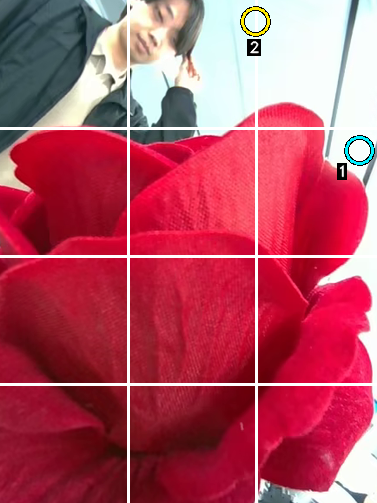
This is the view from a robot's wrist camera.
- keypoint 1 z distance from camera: 7 feet
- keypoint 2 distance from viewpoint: 6 feet
